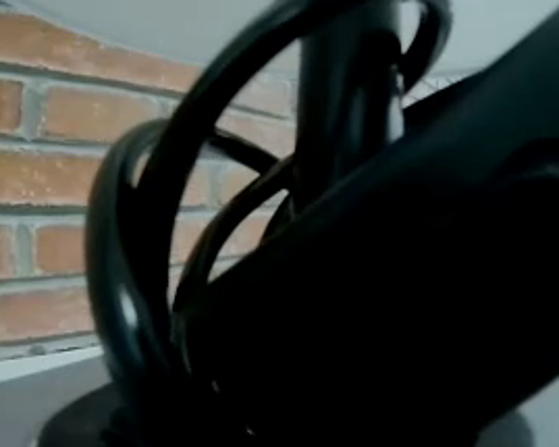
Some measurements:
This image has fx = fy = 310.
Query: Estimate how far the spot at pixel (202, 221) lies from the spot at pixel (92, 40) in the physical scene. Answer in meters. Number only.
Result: 0.215
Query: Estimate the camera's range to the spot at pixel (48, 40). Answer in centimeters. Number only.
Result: 21.3
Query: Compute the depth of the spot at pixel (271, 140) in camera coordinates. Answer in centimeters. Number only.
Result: 39.4
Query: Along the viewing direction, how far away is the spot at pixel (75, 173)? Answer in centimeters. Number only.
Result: 25.3
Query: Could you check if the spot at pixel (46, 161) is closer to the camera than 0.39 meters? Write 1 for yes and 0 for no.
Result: 1
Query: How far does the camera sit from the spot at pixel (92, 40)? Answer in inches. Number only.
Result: 9.3
